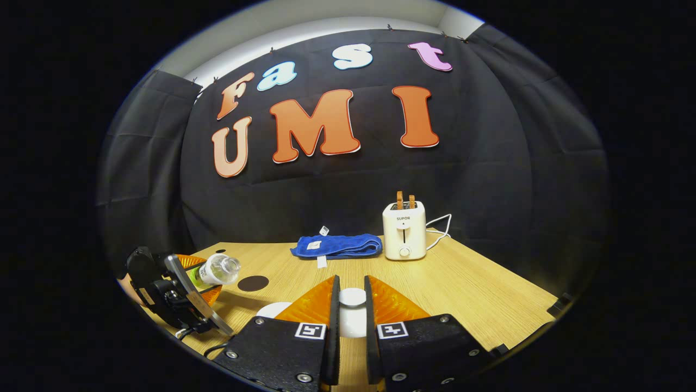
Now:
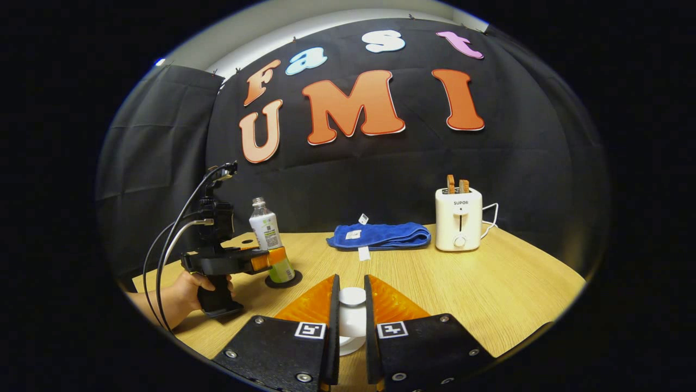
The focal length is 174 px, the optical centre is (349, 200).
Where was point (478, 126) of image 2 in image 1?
[431, 143]
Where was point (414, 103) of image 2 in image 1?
[370, 122]
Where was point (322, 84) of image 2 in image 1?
[288, 103]
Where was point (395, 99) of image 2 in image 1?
[352, 119]
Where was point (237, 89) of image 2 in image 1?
[212, 100]
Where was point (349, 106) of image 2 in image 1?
[310, 126]
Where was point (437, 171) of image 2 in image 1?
[391, 186]
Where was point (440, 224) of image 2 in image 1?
[387, 236]
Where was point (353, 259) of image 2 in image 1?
[312, 267]
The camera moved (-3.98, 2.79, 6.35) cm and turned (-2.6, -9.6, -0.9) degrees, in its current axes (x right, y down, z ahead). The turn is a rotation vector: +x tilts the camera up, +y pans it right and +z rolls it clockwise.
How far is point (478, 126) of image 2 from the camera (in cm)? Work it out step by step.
In image 1: (431, 143)
Lens distortion: too large to triangulate
Depth ≈ 40.4 cm
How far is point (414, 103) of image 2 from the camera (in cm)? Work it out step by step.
In image 1: (370, 122)
Lens distortion: too large to triangulate
Depth ≈ 45.8 cm
